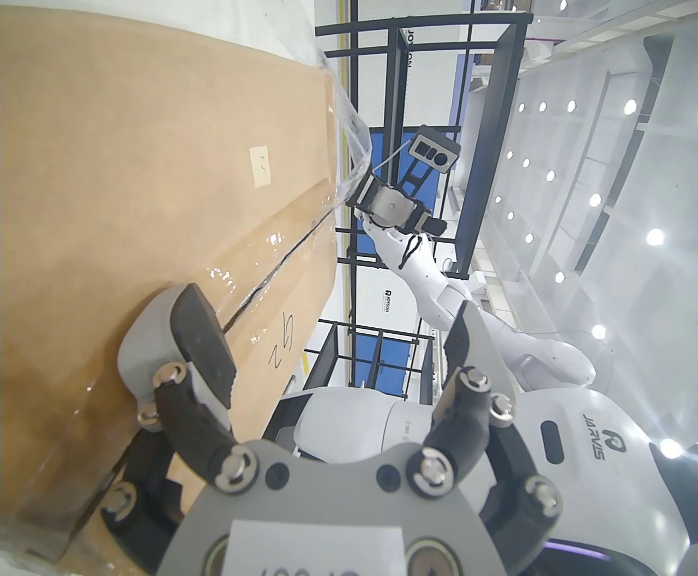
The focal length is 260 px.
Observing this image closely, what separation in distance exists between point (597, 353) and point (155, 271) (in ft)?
18.571

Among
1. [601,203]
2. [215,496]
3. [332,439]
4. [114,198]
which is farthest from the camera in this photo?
[601,203]

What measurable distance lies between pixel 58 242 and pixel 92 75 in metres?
0.046

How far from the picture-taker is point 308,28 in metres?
0.496

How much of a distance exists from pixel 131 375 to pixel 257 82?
0.149 meters

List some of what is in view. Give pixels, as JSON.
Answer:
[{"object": "lifted tape", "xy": [353, 135]}]

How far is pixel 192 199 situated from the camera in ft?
0.347

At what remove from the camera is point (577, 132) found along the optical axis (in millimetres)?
3864

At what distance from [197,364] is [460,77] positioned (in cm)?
318.7

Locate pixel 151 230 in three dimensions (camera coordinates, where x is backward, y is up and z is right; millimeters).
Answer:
(-90, 22, -64)

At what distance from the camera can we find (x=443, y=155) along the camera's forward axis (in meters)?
0.353

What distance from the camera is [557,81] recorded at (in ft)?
13.601

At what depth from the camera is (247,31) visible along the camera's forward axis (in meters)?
0.336

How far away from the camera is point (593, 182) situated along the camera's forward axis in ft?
12.379

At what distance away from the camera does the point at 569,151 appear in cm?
401.3

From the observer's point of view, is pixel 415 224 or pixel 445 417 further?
pixel 415 224

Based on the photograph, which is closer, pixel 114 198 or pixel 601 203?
pixel 114 198

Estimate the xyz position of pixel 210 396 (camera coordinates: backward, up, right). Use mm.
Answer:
(-79, -32, -38)
